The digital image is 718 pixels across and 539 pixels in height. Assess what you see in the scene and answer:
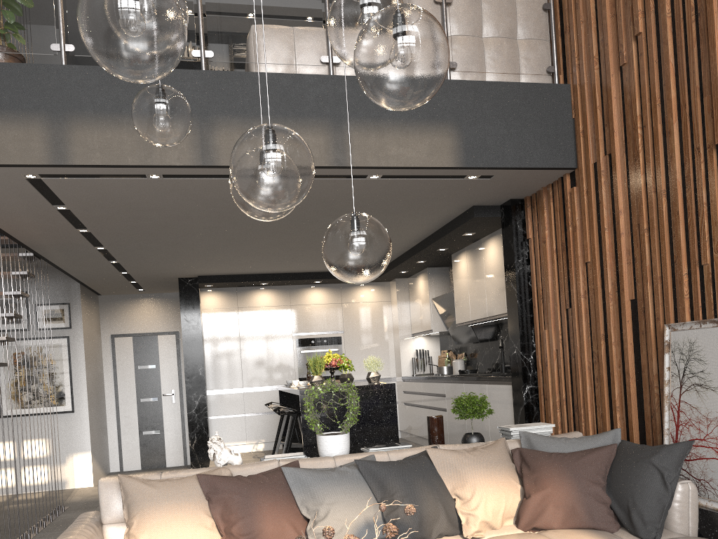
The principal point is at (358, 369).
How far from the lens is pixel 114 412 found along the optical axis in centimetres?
918

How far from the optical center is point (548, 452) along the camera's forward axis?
11.8 feet

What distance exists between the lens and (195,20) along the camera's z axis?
762cm

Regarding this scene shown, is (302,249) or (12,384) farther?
(12,384)

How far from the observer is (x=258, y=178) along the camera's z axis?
1637mm

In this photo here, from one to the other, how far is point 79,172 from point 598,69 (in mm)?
3448

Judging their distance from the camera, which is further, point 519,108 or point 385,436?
point 385,436

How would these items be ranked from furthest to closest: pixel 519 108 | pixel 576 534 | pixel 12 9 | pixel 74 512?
pixel 74 512
pixel 519 108
pixel 12 9
pixel 576 534

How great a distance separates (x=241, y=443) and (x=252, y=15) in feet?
18.7

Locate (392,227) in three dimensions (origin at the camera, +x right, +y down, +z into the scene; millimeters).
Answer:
(320, -1370, 5905)

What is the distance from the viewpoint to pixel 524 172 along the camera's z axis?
4431 mm

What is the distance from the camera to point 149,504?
3080 millimetres

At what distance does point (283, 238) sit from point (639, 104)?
3.41 meters

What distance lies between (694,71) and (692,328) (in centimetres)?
137

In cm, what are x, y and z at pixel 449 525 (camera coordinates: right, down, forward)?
(48, 83, 328)

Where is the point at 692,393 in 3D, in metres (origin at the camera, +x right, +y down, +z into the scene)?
(1.84, 0.13, 3.38)

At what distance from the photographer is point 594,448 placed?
3514 mm

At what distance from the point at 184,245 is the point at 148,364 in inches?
143

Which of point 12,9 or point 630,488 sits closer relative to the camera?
point 630,488

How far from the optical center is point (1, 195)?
417cm

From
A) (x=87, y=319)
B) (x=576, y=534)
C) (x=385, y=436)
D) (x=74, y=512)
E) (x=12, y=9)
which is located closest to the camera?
(x=576, y=534)

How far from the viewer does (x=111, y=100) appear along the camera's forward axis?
3.74 m

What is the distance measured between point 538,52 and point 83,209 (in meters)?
3.55
